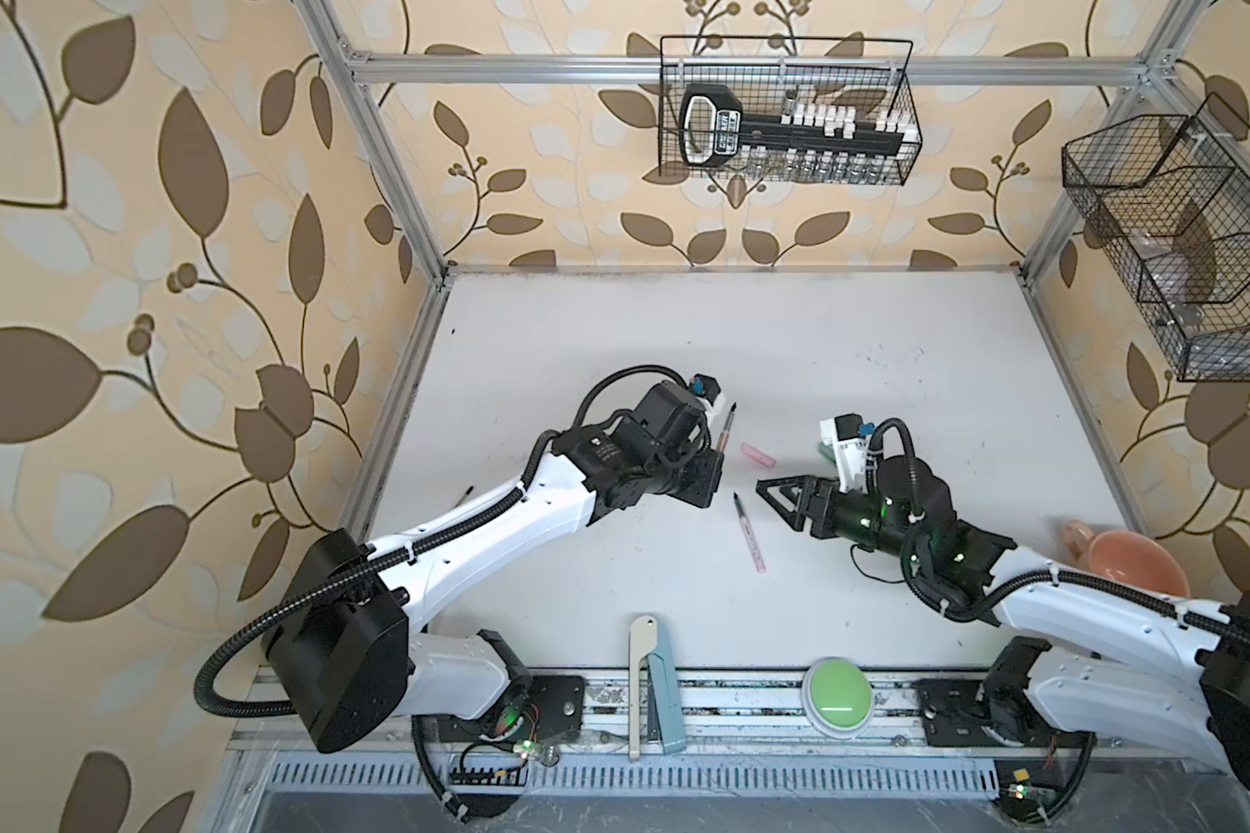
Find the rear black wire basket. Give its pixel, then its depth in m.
(733, 110), 0.828 m
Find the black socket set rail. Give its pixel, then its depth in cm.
(714, 126), 84.7 cm
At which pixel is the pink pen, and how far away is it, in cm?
(753, 545), 88.3 cm
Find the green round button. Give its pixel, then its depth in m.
(836, 700), 0.741 m
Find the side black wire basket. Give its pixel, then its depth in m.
(1229, 255), 0.762 m
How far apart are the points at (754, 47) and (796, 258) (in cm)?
43.0
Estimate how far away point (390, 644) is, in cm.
40.6
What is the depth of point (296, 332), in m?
0.862
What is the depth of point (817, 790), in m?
0.707
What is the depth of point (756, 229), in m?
1.189
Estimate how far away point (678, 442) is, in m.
0.645
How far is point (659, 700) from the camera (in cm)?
73.0
